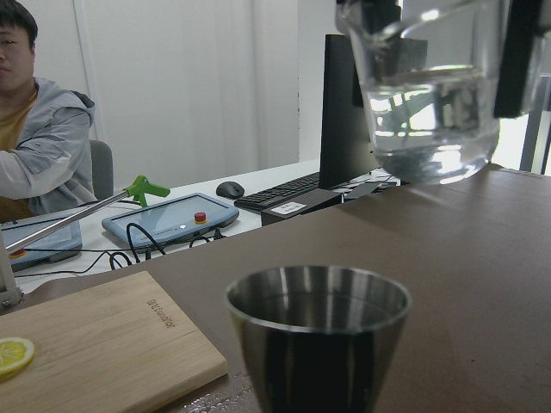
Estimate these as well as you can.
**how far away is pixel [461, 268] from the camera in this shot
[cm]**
I'd estimate 59.6 centimetres.

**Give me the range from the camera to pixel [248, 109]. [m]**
Maybe 2.543 metres.

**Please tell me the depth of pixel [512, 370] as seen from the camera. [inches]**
It's about 15.7 inches away.

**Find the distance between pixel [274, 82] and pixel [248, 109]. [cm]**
24.9 centimetres

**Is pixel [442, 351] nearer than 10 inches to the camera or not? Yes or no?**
no

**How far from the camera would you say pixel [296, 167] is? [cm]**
The depth is 163.0 centimetres.

